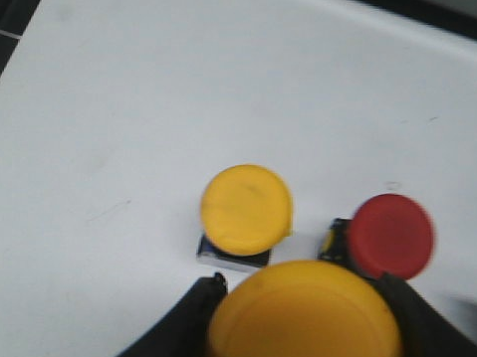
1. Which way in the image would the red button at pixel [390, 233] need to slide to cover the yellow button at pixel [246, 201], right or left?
Left
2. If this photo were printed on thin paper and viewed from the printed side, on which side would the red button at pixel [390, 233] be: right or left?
Right
